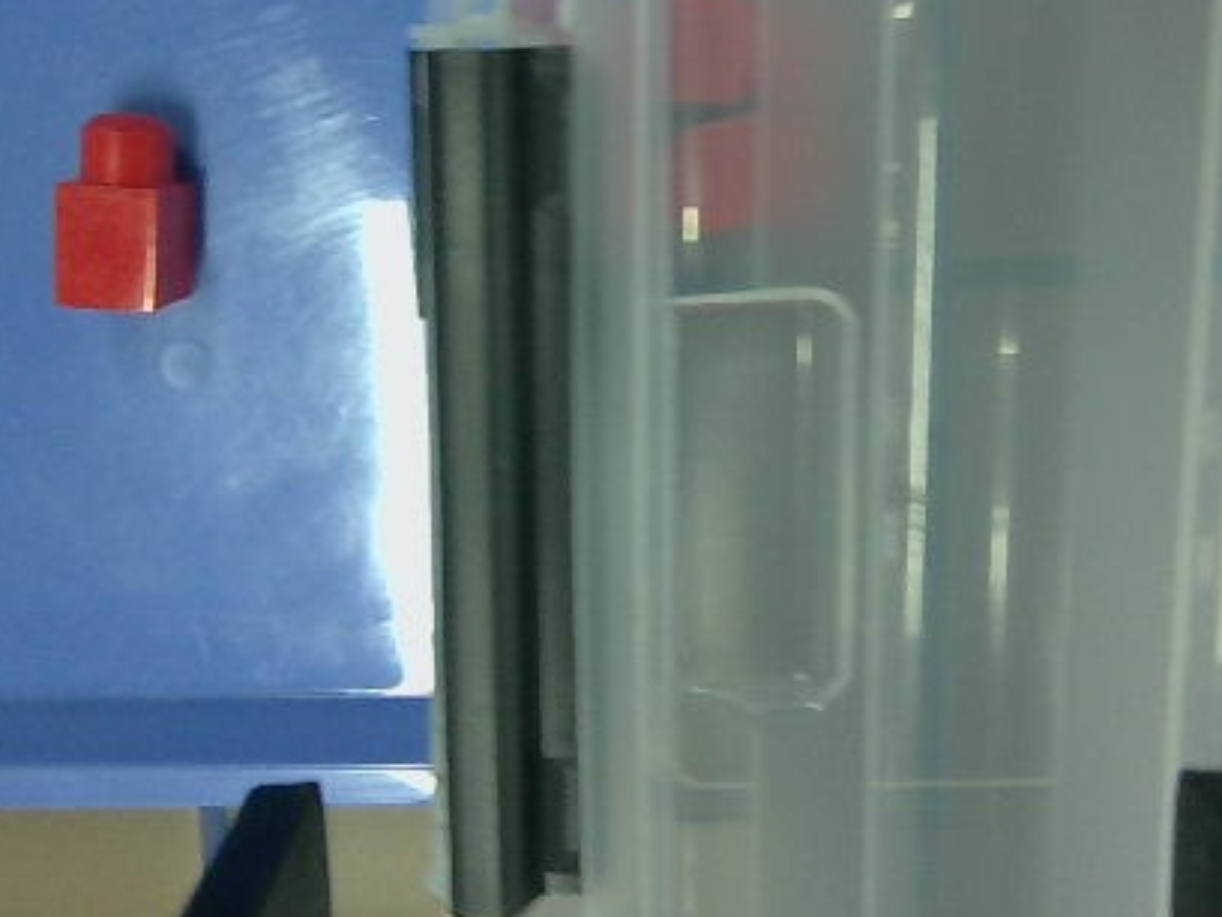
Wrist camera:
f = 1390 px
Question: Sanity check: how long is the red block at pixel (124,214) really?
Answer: 2.3 inches

